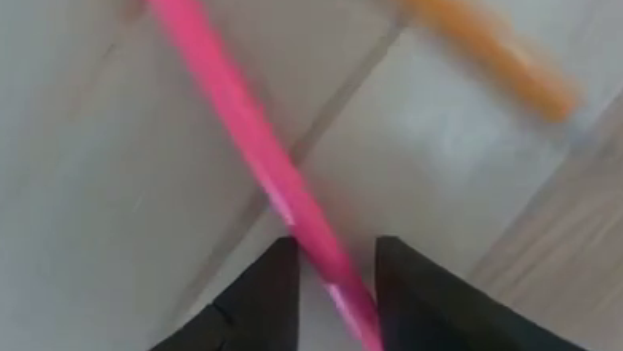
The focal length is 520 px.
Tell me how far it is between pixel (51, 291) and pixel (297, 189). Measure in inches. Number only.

2.2

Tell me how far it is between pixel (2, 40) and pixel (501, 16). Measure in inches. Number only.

3.9

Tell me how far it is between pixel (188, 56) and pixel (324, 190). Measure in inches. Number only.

1.5

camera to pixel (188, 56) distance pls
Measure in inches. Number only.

4.0

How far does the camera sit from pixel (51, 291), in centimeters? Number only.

10.8

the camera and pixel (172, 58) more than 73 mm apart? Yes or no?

yes

